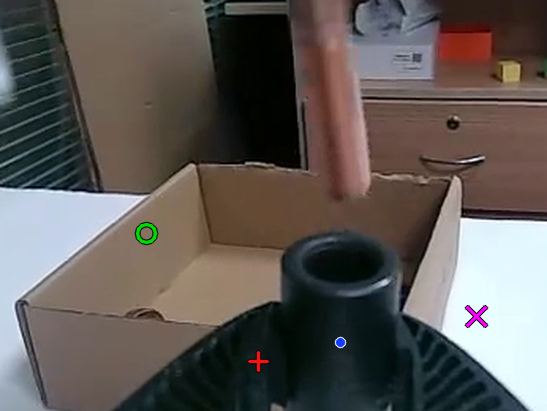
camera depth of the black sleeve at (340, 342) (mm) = 122
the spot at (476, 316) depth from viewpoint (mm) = 346
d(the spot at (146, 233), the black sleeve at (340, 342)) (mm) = 259
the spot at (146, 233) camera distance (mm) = 370
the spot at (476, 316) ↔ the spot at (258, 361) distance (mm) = 247
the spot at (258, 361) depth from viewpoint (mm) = 123
